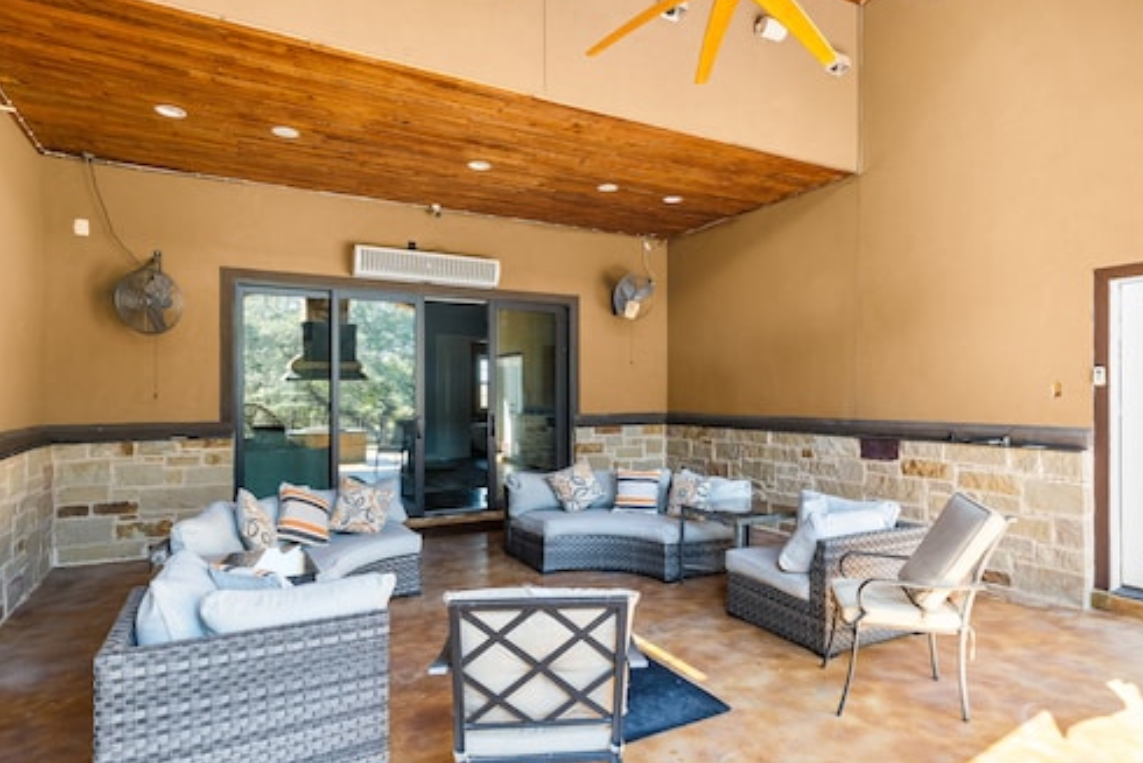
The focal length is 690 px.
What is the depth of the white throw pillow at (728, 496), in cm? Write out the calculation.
Edges: (703, 498), (752, 498)
Actual size ≈ 39.4 cm
Apparent size = 752 − 703 = 49 px
Distance = focal length × actual size ÷ apparent size = 690 × 39.4 ÷ 49 = 554.8 cm
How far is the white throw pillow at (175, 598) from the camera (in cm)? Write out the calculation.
Edges: (176, 552), (176, 642)
Actual size ≈ 27.3 cm
Apparent size = 642 − 552 = 90 px
Distance = focal length × actual size ÷ apparent size = 690 × 27.3 ÷ 90 = 209.3 cm
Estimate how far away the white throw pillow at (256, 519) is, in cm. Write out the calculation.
Edges: (245, 489), (261, 550)
Actual size ≈ 38.1 cm
Apparent size = √((261 − 245)² + (550 − 489)²) = 63 px
Distance = focal length × actual size ÷ apparent size = 690 × 38.1 ÷ 63 = 417.3 cm
